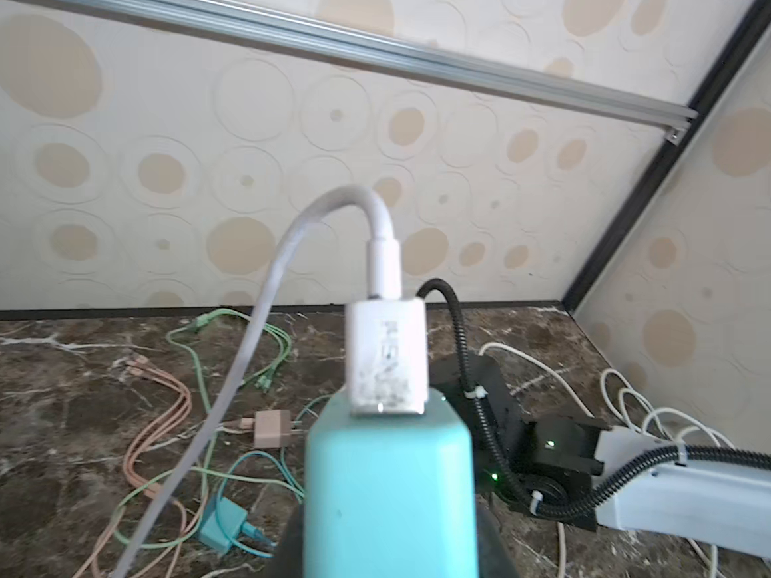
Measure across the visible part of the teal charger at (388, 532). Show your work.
True size ≈ 2.5 cm
Edge pixels: (304, 532), (476, 532)
Apparent size = 476 − 304 = 172 px
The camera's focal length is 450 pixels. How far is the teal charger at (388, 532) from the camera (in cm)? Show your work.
Distance = focal length × true size / apparent size = 450 × 2.5 / 172 = 6.5 cm
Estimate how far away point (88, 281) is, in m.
0.668
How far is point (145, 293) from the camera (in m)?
0.712
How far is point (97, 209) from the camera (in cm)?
61.0
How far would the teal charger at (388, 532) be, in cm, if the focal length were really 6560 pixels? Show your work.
Distance = focal length × true size / apparent size = 6560 × 2.5 / 172 = 95.3 cm
